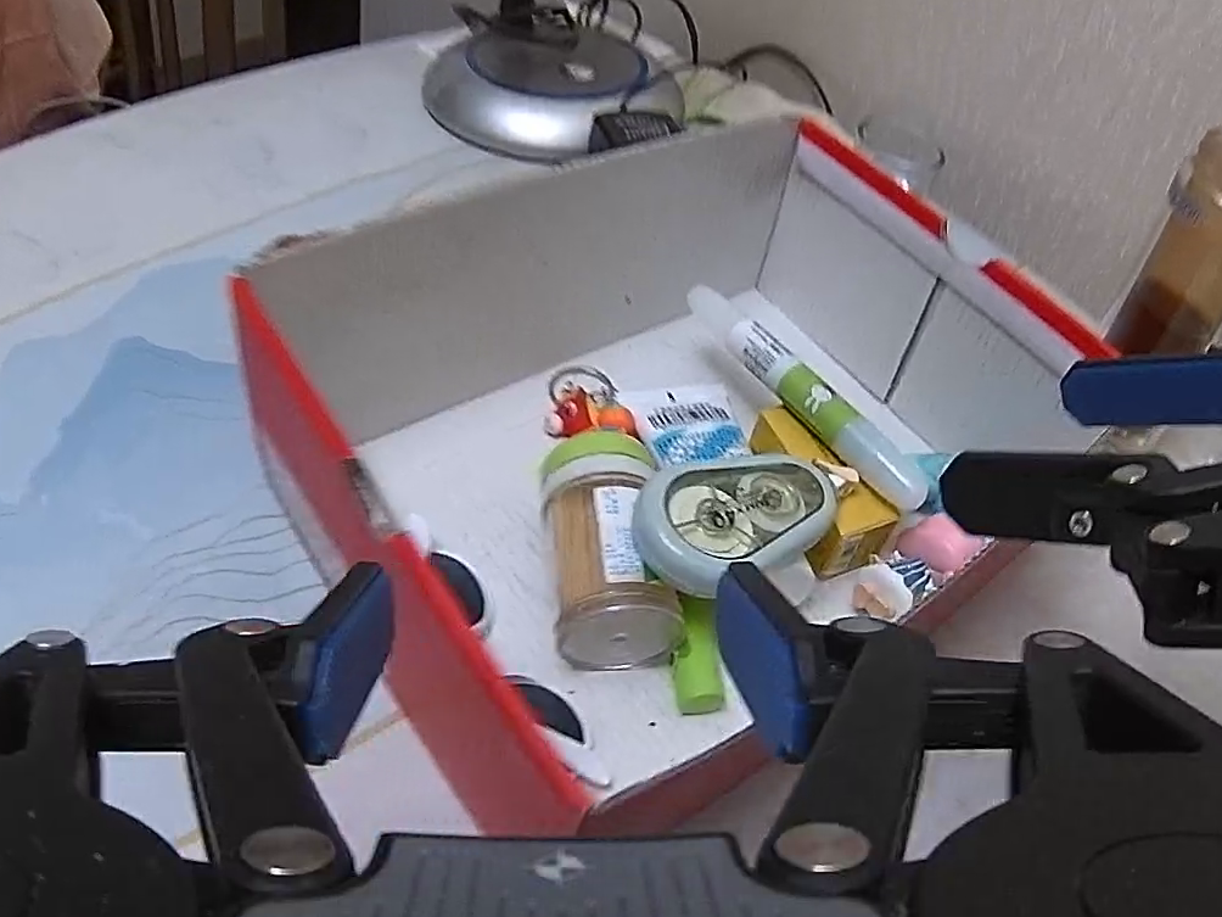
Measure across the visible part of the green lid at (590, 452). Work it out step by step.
Real size ≈ 3.8 cm
Edges: (546, 456), (646, 447)
Size in the image = √((646 − 546)² + (456 − 447)²) = 100 px
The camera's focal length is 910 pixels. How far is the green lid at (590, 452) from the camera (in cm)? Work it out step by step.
Depth = focal length × real size / size in the image = 910 × 3.8 / 100 = 34.6 cm
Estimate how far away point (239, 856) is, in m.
0.059
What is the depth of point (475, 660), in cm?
20.3
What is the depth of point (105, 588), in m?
0.318
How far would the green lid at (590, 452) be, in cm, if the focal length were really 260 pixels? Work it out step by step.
Depth = focal length × real size / size in the image = 260 × 3.8 / 100 = 9.9 cm
